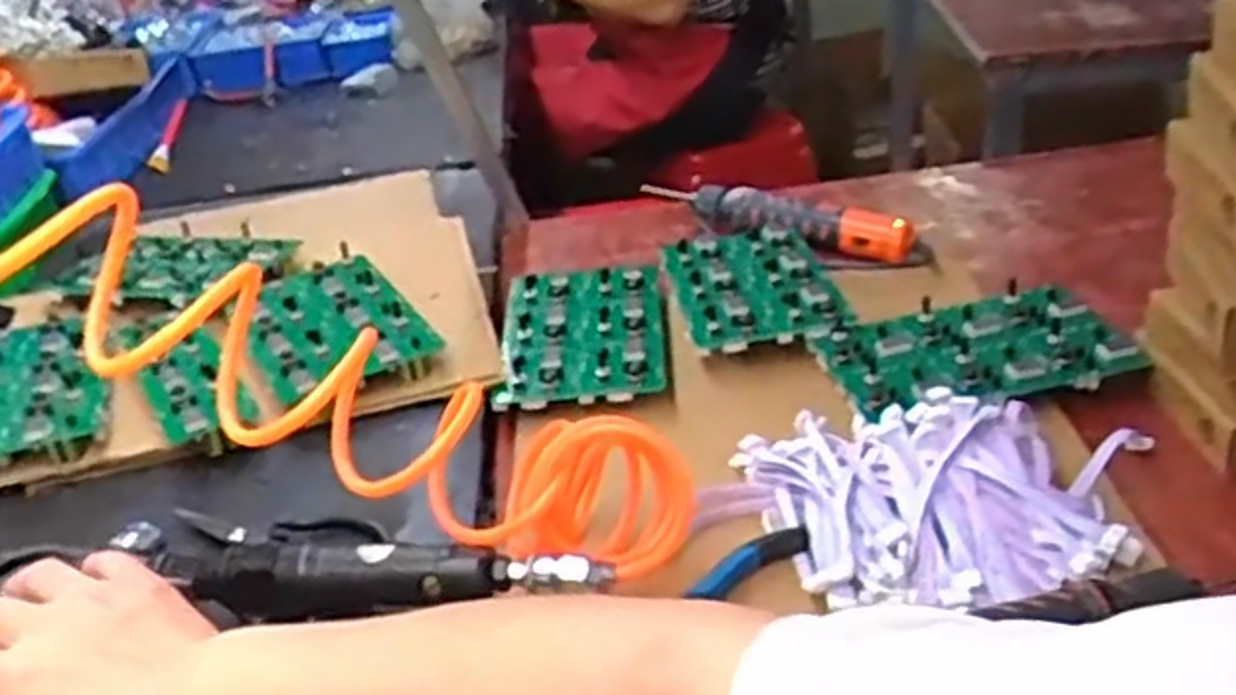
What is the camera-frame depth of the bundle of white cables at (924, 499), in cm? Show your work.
Edge pixels: (695, 525), (1131, 528)
True size across the line of sight: about 27.9 cm
Size in pixels = sqrt((1131 - 695)^2 + (528 - 525)^2) = 436 px
Focal length: about 1140 px
Distance from the camera = focal length * true size / size in pixels = 1140 * 27.9 / 436 = 72.9 cm
